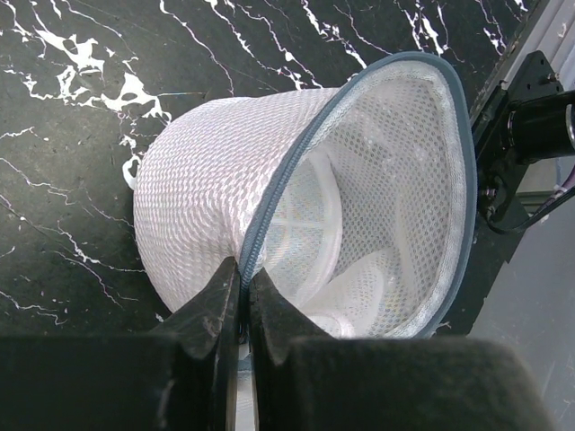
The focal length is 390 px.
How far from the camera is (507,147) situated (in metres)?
0.414

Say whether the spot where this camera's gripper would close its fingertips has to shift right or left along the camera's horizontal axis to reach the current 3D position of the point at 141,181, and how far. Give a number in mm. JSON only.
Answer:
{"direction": "left", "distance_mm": 63}

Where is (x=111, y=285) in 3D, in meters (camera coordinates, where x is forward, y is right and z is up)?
(0.229, -0.108, -0.043)

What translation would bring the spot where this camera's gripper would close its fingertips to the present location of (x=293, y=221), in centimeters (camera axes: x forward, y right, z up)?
(8.3, 2.0, 1.7)

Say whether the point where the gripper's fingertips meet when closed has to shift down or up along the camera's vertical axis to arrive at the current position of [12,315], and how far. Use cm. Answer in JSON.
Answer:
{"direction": "down", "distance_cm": 3.6}

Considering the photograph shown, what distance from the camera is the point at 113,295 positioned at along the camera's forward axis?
22.9 cm

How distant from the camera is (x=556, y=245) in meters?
0.484

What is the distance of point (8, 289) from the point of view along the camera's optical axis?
20.0 cm

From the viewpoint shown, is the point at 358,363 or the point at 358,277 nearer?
the point at 358,363

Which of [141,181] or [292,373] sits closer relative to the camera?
[292,373]

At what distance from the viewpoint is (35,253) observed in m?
0.207

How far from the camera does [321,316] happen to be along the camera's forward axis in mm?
207

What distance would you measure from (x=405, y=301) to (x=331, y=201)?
68mm

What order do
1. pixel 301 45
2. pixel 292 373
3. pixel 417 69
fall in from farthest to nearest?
pixel 301 45
pixel 417 69
pixel 292 373

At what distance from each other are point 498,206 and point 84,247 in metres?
0.386

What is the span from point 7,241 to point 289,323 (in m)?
0.195

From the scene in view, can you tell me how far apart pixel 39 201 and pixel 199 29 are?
154mm

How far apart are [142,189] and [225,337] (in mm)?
149

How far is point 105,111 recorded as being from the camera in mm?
228

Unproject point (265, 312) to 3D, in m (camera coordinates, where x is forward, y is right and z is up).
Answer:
(0.090, -0.005, -0.023)

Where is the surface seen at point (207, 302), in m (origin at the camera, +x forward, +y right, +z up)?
(0.095, -0.020, -0.022)

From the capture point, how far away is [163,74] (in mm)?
247

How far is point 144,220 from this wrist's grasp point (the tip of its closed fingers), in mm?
77

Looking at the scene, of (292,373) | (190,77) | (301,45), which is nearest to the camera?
(292,373)

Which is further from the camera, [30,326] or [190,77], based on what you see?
[190,77]

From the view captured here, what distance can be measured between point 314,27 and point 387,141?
0.517ft

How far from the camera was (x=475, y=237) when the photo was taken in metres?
0.403
